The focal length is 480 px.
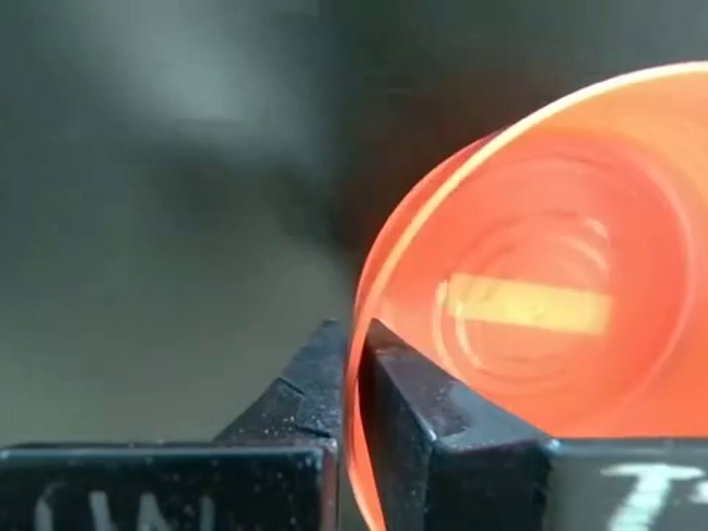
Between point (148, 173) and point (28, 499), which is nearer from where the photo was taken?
point (28, 499)

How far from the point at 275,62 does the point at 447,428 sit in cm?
10.7

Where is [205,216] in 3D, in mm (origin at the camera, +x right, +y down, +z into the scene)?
(-45, -15, 141)

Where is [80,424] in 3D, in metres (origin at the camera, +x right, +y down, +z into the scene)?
(-0.096, 0.056, 0.160)

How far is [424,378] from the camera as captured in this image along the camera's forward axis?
77 mm

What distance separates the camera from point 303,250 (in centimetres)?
14.6

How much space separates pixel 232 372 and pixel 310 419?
10.1 cm

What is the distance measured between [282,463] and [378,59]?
4.77 inches

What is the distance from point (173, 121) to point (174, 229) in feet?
0.103

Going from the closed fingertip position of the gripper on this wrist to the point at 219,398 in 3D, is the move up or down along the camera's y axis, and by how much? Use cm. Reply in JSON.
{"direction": "down", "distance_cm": 2.6}

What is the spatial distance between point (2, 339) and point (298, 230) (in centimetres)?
10.6

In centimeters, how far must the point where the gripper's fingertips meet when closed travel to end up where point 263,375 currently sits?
6.1

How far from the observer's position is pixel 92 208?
0.453 ft

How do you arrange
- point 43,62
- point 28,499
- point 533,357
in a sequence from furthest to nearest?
point 533,357, point 43,62, point 28,499

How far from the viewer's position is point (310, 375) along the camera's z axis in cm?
7.6

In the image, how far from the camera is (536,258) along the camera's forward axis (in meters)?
0.147

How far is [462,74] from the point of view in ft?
0.442

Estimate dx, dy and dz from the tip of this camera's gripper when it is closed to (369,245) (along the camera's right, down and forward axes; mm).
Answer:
(3, -25, 38)

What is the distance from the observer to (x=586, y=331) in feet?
0.505

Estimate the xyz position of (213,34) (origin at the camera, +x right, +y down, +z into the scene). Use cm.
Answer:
(-3.8, -6.2, 12.7)

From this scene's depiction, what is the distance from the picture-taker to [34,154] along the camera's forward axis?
132mm

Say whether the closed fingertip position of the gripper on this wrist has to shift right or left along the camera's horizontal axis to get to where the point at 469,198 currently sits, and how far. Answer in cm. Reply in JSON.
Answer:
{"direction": "right", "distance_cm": 3.1}

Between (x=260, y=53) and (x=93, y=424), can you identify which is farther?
(x=93, y=424)

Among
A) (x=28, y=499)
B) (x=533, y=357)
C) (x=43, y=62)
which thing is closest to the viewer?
(x=28, y=499)

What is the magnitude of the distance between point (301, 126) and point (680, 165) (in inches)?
3.98

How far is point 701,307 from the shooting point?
14.6 cm
